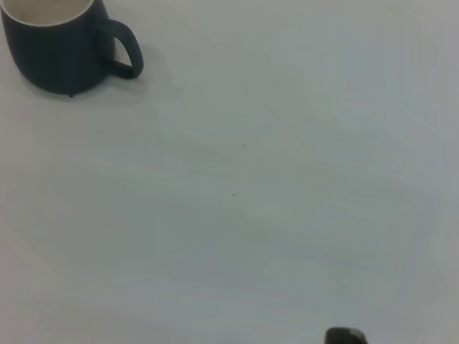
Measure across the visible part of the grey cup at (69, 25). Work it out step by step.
Physical size ≈ 9.1 cm
Opposite edges: (8, 44), (107, 15)
Apparent size = √((107 - 8)² + (44 - 15)²) = 103 px
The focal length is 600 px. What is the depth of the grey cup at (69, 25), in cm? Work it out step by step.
Distance = focal length × physical size / apparent size = 600 × 9.1 / 103 = 53.0 cm
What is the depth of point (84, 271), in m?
0.49
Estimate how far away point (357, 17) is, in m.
0.64
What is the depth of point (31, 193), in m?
0.53
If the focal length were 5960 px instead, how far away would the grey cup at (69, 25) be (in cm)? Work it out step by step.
Distance = focal length × physical size / apparent size = 5960 × 9.1 / 103 = 526.6 cm
